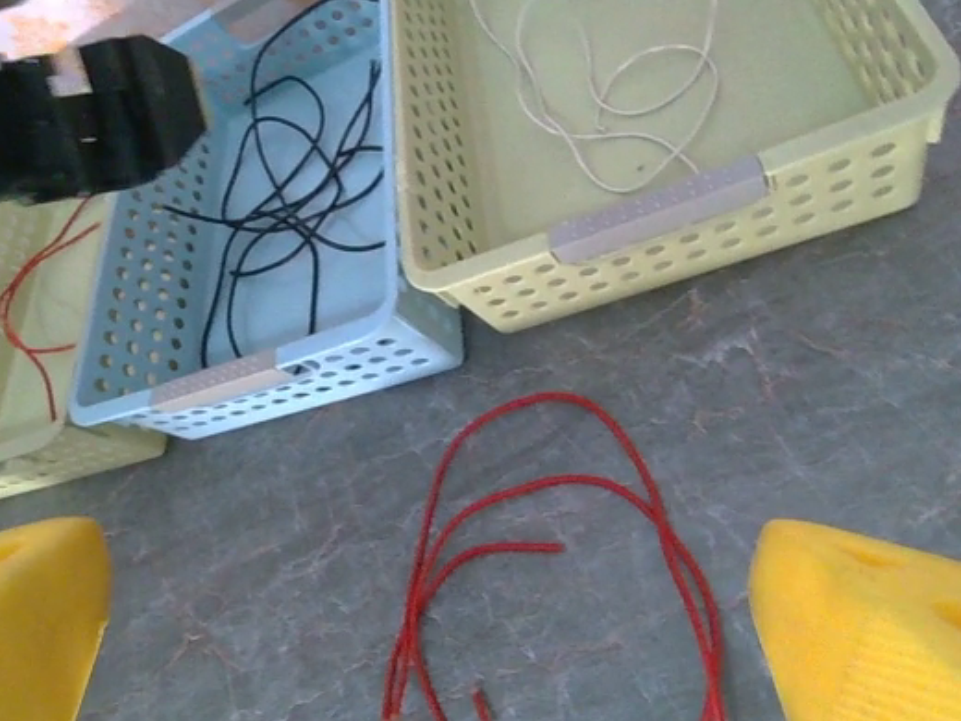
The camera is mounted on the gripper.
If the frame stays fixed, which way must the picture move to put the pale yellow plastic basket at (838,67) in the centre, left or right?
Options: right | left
left
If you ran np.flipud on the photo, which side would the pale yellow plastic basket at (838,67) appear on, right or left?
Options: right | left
right
